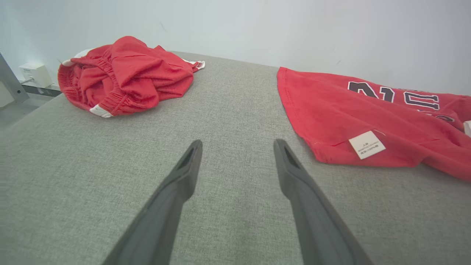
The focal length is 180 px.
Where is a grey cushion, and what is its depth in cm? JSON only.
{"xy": [89, 163], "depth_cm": 17.9}
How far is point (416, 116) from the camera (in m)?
0.235
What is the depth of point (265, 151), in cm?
20.4
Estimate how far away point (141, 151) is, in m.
0.192
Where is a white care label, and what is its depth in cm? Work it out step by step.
Location: (367, 144)
Edge pixels: (355, 149), (378, 139)
Size in the image = sqrt((378 - 355)^2 + (149 - 139)^2) = 25 px
Real size ≈ 2.6 cm
Distance from the camera = focal length * real size / size in the image = 180 * 2.6 / 25 = 18.7 cm
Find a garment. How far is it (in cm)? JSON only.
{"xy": [123, 76], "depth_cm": 21.5}
